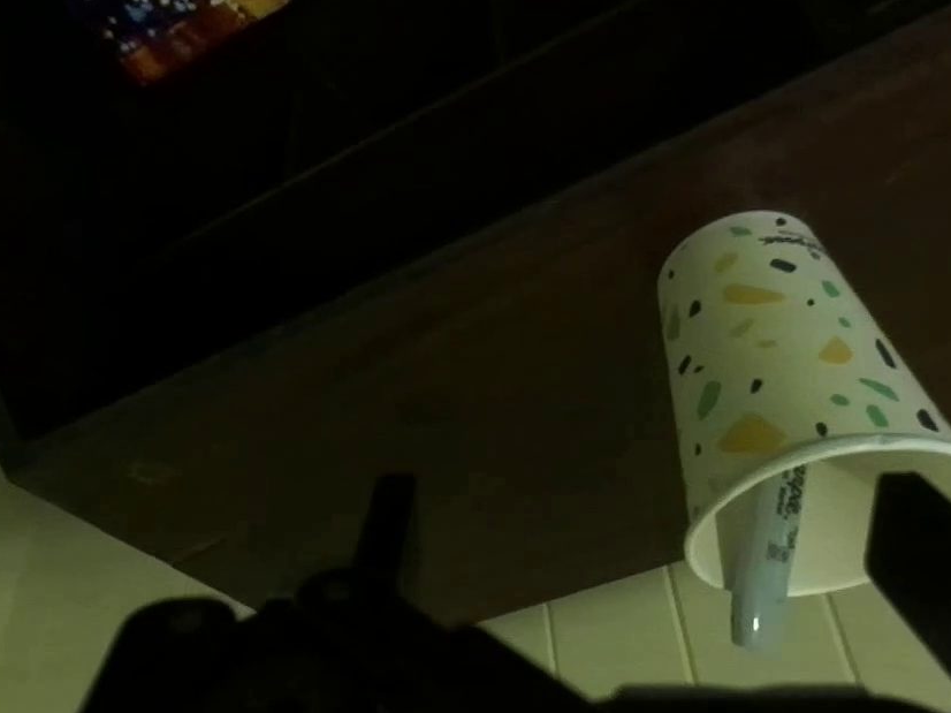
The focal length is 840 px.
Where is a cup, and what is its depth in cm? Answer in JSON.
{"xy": [796, 389], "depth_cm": 23.3}
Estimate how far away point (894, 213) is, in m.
0.303
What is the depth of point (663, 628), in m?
0.537
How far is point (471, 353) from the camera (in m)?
0.343
